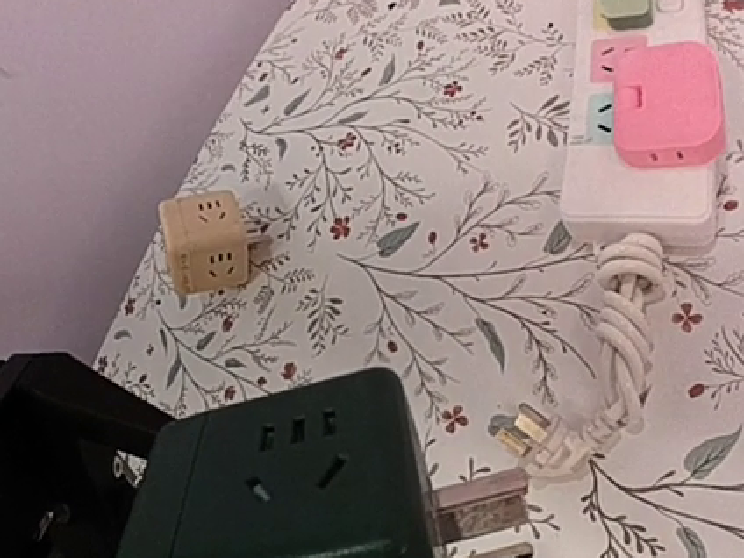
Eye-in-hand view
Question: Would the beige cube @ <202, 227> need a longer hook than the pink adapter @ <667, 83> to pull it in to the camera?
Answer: yes

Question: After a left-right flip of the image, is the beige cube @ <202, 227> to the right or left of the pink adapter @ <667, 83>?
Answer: right

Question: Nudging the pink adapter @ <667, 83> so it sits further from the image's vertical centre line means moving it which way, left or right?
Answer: right

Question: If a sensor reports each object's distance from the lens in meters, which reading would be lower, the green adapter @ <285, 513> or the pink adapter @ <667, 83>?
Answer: the green adapter

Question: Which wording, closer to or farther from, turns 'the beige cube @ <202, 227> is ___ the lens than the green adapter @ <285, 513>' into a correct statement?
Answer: farther from

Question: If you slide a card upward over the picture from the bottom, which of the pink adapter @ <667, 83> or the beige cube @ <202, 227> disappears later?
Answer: the pink adapter

